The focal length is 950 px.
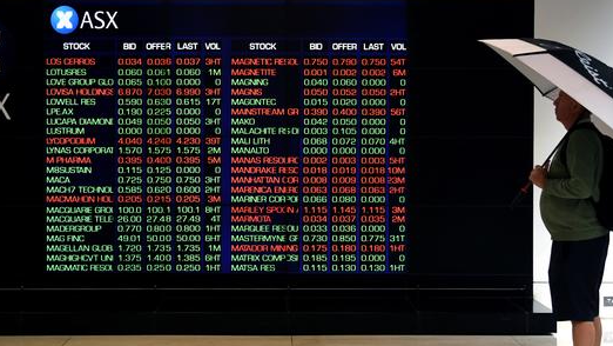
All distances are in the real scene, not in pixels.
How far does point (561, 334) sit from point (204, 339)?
92.8 inches

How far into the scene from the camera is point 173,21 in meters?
6.38

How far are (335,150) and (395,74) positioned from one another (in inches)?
25.5

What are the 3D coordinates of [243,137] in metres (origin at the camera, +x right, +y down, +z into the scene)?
(-0.42, -0.24, 6.38)

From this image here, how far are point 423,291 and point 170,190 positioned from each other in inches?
73.3

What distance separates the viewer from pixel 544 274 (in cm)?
674

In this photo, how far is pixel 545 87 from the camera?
4.97 meters

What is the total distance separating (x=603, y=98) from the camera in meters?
4.01

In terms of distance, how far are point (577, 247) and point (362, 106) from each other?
239 cm

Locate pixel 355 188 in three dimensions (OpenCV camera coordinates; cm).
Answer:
(33, 11, 641)

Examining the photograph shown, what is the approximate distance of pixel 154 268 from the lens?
6.41 meters

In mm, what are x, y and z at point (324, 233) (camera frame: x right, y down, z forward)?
(123, 409, 6416)

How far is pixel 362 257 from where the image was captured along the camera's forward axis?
21.1 feet

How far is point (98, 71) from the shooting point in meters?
6.37

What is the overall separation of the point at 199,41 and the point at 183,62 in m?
0.17

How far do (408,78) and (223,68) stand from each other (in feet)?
4.08

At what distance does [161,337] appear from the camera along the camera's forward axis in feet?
20.0

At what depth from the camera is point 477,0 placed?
644cm
